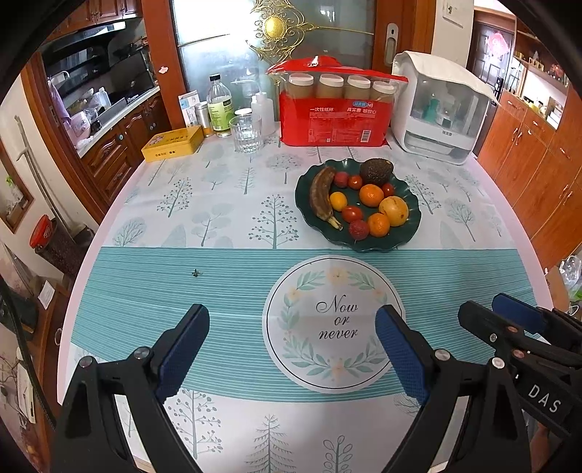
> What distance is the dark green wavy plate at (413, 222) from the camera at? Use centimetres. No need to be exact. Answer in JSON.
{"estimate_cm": 36}
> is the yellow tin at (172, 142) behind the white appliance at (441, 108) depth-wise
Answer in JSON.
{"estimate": true}
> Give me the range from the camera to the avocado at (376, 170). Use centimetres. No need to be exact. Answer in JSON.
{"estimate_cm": 39}
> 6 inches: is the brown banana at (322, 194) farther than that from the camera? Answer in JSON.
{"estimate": true}
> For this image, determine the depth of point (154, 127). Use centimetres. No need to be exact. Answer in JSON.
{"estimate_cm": 149}
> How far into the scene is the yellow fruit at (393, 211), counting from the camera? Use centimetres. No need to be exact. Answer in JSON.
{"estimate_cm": 34}
